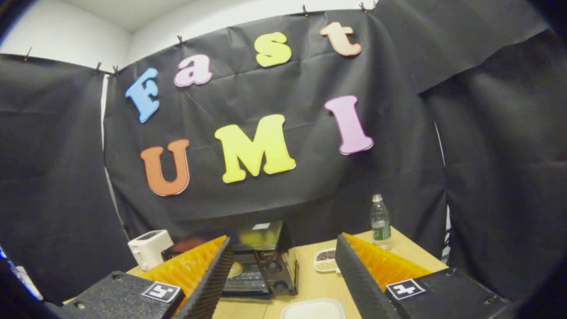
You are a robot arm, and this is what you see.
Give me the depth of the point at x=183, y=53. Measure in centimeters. 99.2 centimeters.
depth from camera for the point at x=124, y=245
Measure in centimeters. 88.8 centimeters.
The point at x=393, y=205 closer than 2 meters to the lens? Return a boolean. True
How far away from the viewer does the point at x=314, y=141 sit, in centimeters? 92.8 centimeters.
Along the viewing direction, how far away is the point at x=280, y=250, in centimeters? 45.4 centimeters.
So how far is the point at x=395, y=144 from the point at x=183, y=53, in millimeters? 1328 millimeters.
